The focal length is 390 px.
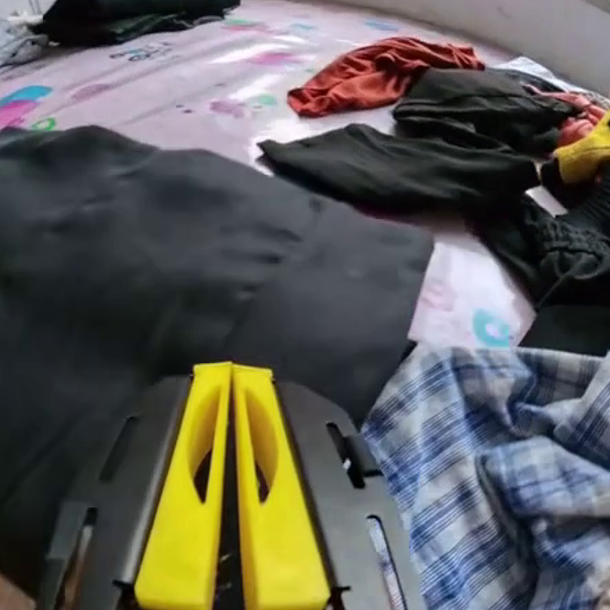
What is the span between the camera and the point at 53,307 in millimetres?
261

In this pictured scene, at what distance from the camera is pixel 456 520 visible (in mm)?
238

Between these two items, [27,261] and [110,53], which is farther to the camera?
[110,53]

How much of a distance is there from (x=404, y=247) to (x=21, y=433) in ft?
1.117

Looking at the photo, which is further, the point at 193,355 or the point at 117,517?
the point at 193,355

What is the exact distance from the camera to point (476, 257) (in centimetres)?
43.5

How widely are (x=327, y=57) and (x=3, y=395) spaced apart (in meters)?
1.040

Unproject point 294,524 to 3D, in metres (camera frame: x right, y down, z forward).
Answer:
(-0.001, 0.042, 0.067)

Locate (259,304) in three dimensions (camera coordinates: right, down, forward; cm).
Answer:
(-3.2, -0.1, 27.6)

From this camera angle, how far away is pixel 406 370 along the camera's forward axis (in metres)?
0.294

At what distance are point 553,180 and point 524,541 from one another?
585 millimetres

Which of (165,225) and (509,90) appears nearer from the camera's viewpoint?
(165,225)

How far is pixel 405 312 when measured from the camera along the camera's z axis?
304 millimetres

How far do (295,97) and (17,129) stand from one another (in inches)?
18.70

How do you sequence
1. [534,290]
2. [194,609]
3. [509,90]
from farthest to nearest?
[509,90]
[534,290]
[194,609]

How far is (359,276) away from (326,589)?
0.889 ft

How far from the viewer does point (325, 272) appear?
311 millimetres

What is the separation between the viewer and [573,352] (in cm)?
29.7

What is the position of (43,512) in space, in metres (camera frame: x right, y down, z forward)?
(-0.150, 0.119, 0.170)

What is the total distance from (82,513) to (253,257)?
266 millimetres

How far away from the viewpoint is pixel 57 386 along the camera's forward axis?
0.725 feet

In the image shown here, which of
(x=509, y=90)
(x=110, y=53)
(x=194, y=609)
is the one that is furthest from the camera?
(x=110, y=53)

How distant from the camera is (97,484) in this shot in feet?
0.216
